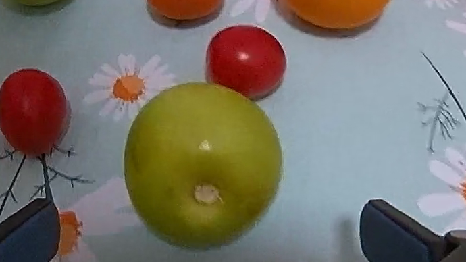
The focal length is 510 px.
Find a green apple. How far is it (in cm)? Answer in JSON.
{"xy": [200, 150], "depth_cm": 15.1}
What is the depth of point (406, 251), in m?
0.11
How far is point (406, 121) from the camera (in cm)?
20.8
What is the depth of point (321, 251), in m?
0.17
